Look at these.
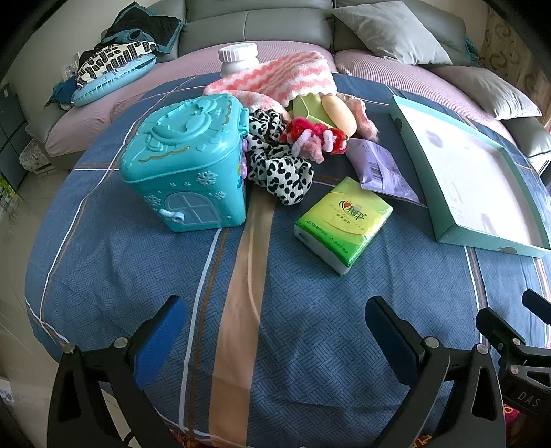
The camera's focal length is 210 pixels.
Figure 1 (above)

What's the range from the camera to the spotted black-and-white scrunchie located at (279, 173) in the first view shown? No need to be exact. Approx. 135 millimetres
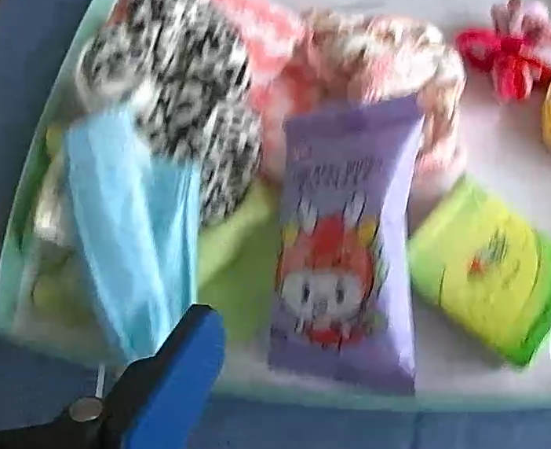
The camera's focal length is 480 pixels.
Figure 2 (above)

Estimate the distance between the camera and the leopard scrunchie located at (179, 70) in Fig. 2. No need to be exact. Approx. 180 millimetres
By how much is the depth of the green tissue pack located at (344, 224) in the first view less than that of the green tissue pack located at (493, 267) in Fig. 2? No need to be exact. 27 millimetres
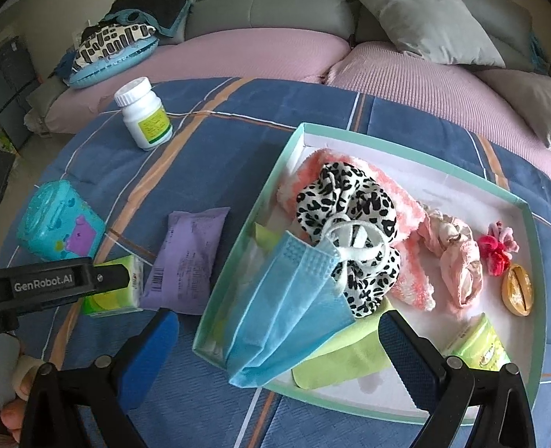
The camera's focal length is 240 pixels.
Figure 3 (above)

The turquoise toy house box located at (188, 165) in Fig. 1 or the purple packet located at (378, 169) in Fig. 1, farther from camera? The purple packet
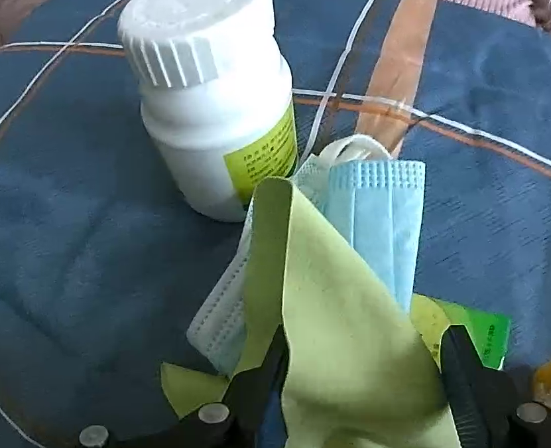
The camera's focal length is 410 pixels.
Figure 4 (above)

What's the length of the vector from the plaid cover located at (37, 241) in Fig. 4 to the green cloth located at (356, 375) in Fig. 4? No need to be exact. Approx. 165 millimetres
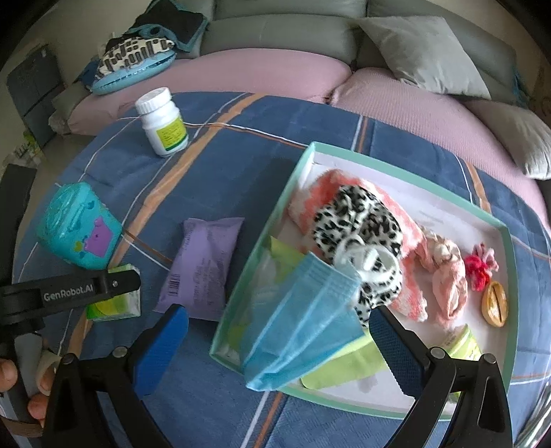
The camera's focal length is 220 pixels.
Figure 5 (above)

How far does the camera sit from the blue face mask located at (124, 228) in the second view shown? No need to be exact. Approx. 145 millimetres
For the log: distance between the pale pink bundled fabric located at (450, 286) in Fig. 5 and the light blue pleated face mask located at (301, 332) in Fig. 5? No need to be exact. Approx. 130 millimetres
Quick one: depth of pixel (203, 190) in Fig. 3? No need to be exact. Approx. 234 millimetres
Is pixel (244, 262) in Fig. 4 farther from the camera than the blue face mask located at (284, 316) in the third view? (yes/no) Yes
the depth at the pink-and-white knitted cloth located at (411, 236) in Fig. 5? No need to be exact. Approx. 154 millimetres
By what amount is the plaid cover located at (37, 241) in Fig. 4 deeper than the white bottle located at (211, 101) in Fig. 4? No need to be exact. Approx. 58 millimetres
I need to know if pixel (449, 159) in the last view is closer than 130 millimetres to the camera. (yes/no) No
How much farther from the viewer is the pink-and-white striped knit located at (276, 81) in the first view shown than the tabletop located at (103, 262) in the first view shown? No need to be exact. Approx. 29 millimetres
